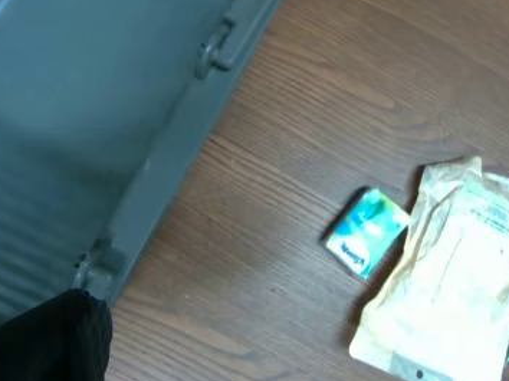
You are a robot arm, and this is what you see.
Against the small teal packet, is the beige pouch down or up in the picture? Format: JSON -> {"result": "down"}
After a forward step of 600 mm, would the gripper's fingertips sit beyond the small teal packet? Format: JSON -> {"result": true}
To withdraw sideways from the small teal packet, should the gripper move to the left or to the right? Format: JSON -> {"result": "left"}
are the fingers sitting to the left of the beige pouch? Format: JSON -> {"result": true}
